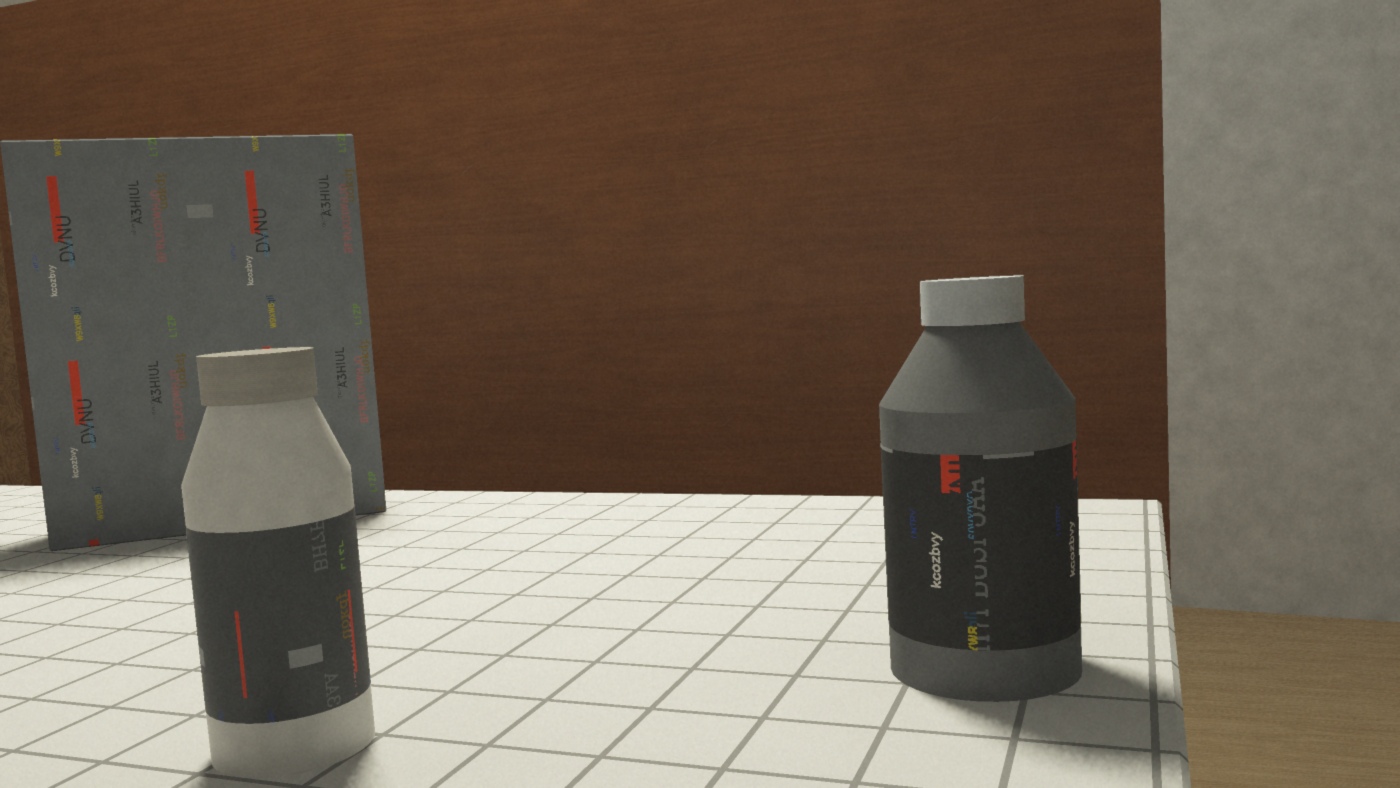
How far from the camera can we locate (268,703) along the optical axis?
0.996 ft

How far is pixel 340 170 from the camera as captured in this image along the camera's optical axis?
64.0 cm

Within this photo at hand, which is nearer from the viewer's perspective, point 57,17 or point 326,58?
point 326,58

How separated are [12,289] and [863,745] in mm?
1189

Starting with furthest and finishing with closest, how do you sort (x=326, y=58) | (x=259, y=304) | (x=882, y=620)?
(x=326, y=58), (x=259, y=304), (x=882, y=620)

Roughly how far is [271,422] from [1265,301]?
3027mm

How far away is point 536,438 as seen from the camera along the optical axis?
100.4 cm

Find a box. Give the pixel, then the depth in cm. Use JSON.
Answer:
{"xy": [172, 292], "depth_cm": 61.8}

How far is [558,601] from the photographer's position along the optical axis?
0.457 m

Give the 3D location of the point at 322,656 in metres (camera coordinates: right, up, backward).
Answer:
(-0.101, -0.070, -0.309)

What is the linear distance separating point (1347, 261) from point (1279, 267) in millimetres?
148

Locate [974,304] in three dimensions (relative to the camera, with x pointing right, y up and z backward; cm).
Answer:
(7.8, 2.5, -32.9)

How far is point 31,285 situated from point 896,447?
483 mm

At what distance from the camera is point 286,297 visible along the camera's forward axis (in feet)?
2.087

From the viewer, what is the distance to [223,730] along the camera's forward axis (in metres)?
0.307

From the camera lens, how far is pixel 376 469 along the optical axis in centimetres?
65.9

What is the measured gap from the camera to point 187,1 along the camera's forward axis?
1.078 m

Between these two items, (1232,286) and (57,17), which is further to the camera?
(1232,286)
